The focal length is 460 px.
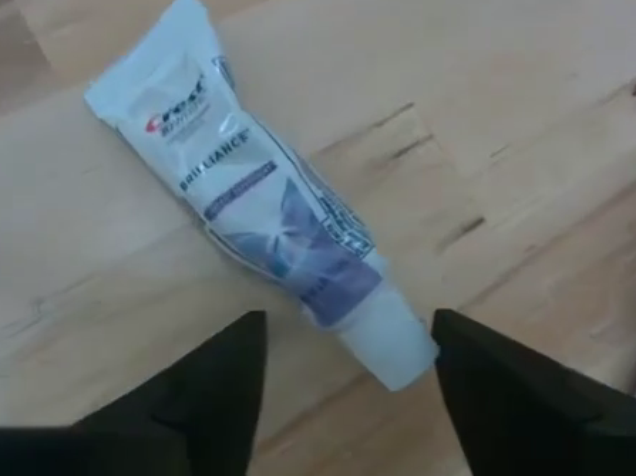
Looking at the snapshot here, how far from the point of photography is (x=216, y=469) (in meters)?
0.068

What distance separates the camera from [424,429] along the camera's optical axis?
0.365 ft

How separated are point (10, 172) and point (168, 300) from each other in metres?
0.046

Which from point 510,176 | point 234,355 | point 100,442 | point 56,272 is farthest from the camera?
point 510,176

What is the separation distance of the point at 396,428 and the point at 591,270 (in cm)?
6.9

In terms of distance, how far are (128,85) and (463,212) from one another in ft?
0.284

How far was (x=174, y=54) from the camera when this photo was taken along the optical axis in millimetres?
99

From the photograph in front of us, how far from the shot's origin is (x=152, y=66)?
0.099m

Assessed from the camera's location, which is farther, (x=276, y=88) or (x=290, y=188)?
(x=276, y=88)

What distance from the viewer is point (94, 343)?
101 mm

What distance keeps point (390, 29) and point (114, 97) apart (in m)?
0.075

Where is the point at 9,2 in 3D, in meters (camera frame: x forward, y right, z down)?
(0.109, -0.074, -0.057)

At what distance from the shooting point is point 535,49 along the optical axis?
0.443ft

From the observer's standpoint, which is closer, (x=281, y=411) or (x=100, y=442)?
(x=100, y=442)

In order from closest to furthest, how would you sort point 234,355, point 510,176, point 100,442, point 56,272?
point 100,442, point 234,355, point 56,272, point 510,176

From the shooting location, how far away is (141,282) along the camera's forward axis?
0.105 meters

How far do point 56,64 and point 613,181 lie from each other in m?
0.152

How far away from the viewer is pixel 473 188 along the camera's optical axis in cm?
12.4

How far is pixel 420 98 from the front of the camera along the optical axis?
12.5 cm

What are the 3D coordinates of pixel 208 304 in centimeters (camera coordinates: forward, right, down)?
(10.7, -2.6, 1.6)

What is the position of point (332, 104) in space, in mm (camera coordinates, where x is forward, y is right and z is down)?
(121, 4, -35)

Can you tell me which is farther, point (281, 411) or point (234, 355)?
point (281, 411)

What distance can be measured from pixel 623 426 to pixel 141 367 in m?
0.090
